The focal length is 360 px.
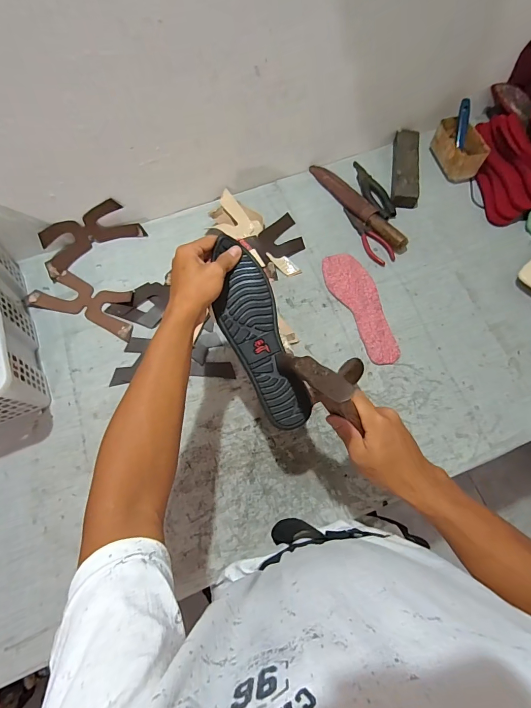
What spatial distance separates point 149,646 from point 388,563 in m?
0.21

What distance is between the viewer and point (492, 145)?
29.74 inches

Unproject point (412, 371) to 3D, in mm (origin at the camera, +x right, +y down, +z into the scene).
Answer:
(265, 31, 647)

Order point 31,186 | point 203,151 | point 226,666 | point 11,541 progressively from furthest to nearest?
point 203,151 → point 31,186 → point 11,541 → point 226,666

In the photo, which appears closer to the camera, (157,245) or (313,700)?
(313,700)

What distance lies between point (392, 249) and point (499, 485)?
3.372 feet

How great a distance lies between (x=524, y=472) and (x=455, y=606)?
4.160ft

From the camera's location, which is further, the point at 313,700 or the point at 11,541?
the point at 11,541

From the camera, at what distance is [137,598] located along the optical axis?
24.4cm

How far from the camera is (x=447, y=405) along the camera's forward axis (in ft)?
2.04

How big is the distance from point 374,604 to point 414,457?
0.17 metres

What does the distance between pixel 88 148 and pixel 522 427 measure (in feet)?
2.80

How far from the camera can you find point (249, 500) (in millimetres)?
568

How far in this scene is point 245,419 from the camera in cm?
61.5

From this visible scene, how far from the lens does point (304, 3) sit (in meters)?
0.52

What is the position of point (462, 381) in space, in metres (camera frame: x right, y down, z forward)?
(0.348, 0.049, 0.635)

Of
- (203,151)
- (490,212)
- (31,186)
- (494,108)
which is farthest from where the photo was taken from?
(494,108)

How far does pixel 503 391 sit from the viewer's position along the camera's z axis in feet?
2.05

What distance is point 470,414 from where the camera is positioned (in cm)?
61.4

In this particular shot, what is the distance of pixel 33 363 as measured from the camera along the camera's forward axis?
0.64 metres

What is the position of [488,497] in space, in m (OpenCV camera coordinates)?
(0.768, 0.495, 1.244)

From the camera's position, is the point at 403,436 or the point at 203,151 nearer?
the point at 403,436

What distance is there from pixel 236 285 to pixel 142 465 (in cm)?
24.3
